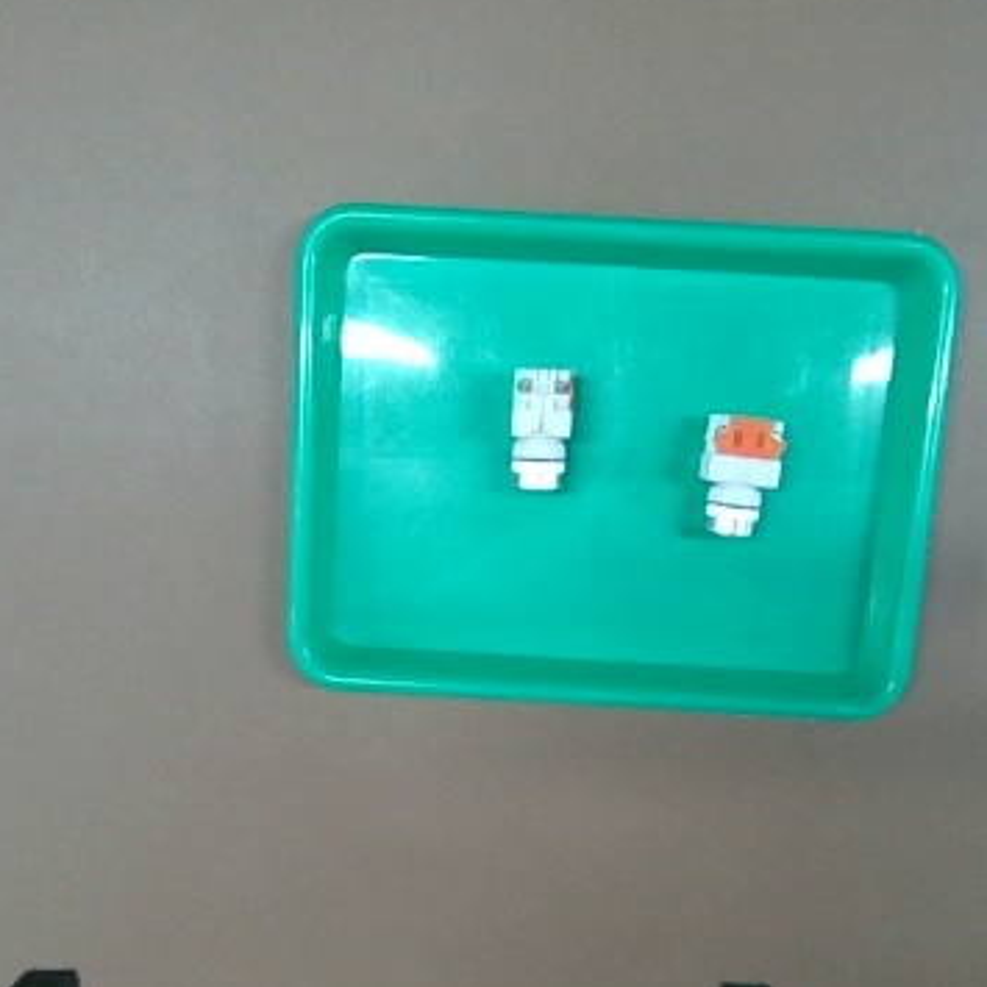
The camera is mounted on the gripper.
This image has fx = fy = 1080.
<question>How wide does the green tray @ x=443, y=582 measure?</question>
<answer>332 millimeters</answer>
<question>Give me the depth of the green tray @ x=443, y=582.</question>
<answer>601 millimeters</answer>
